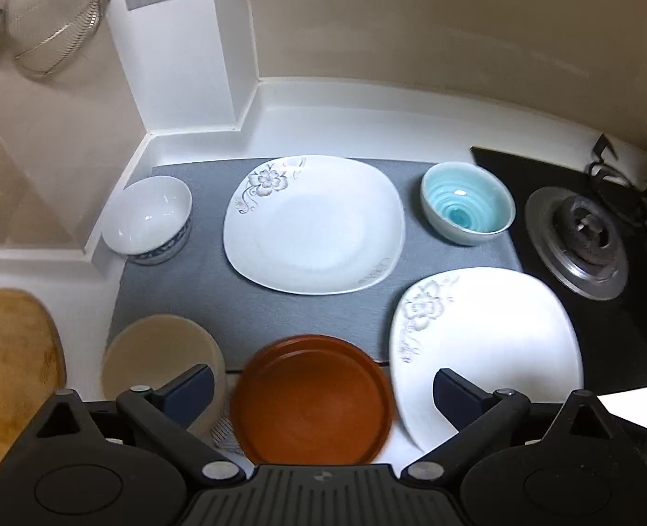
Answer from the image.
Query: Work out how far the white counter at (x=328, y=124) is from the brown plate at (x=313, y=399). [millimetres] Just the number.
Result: 425
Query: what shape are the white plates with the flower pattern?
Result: Square with rounded corners
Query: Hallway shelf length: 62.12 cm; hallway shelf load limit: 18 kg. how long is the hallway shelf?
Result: 62.12 cm
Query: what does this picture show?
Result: It shows a gripper above a kitchen counter set with assorted plates and bowls next to a gas stove.
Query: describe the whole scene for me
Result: A robot gripper is held over a kitchen counter with several bowls and plates, some of them resting on a grey mat. A black stove with a burner is on the right, and part of a round wooden board shows on the left. A wire strainer hangs at the top left corner.
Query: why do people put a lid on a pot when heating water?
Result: A lid traps heat so the water boils faster.
